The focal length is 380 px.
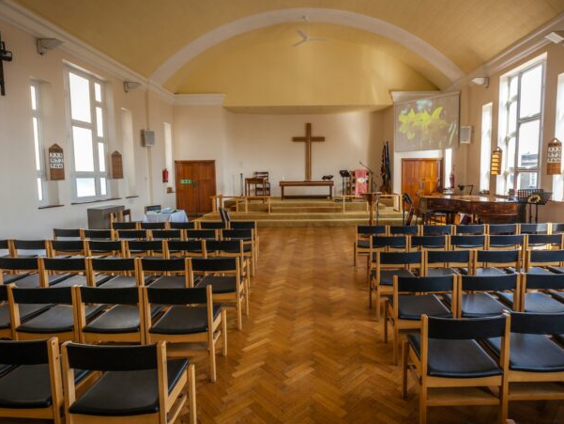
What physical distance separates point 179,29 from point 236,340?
7465 mm

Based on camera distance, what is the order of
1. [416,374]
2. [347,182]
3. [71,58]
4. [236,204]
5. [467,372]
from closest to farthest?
[467,372] < [416,374] < [71,58] < [236,204] < [347,182]

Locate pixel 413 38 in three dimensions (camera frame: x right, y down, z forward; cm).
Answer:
(316, -416, 876)

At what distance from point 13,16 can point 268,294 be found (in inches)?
201

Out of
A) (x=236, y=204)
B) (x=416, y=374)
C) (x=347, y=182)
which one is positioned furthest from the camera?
(x=347, y=182)

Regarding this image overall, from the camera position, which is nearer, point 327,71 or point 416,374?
point 416,374

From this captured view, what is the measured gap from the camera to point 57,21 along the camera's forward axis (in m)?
6.07

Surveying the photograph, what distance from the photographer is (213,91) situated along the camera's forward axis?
37.1ft

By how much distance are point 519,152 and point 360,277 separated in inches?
180

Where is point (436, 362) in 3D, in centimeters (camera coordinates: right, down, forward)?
(77, 74, 182)

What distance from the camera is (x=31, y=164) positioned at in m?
5.68

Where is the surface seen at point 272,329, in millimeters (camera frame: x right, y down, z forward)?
(-72, 1016, 3297)

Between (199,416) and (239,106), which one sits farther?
(239,106)

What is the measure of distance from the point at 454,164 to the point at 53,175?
28.9ft

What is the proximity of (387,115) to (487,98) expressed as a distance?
434 cm

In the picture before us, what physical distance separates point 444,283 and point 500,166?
6.27 meters

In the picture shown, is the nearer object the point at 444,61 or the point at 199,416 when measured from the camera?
the point at 199,416

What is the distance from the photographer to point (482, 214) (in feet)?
18.3

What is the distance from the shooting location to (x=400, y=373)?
2.49 metres

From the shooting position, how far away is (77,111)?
284 inches

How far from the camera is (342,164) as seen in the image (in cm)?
1294

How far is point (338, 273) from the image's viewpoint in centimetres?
502

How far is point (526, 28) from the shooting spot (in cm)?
606
